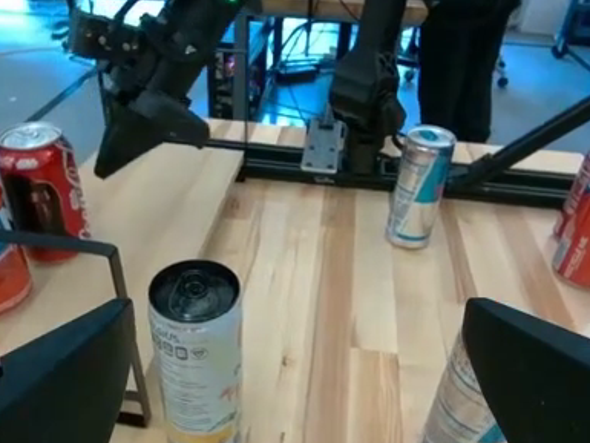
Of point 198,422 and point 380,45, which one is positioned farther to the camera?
point 380,45

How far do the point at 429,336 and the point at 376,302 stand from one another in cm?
6.5

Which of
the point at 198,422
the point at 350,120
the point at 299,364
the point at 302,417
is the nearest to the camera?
the point at 198,422

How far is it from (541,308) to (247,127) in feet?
1.743

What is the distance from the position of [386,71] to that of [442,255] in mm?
236

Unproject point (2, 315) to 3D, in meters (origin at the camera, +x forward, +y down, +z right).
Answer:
(0.401, 0.080, -0.250)

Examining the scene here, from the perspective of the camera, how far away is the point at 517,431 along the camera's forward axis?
0.092m

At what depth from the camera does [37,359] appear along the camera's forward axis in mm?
71

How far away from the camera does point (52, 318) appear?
15.99 inches

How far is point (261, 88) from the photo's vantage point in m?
2.891

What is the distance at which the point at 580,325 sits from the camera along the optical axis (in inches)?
20.91

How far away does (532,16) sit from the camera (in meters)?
4.781

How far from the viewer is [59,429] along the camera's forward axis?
2.76 inches

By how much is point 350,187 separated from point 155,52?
39.6 cm

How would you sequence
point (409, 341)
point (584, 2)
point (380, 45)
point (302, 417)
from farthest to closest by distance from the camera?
point (584, 2)
point (380, 45)
point (409, 341)
point (302, 417)

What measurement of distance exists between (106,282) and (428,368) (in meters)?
0.308

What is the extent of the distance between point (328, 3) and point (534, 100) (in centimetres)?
220.3

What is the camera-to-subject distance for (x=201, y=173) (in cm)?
64.0

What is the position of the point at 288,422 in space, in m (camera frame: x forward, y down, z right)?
(0.400, 0.164, -0.006)

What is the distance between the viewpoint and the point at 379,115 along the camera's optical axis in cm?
65.3

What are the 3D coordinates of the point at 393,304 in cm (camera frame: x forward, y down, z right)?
(53.3, 8.8, 10.2)

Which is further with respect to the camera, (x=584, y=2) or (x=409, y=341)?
(x=584, y=2)

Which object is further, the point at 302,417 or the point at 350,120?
the point at 350,120
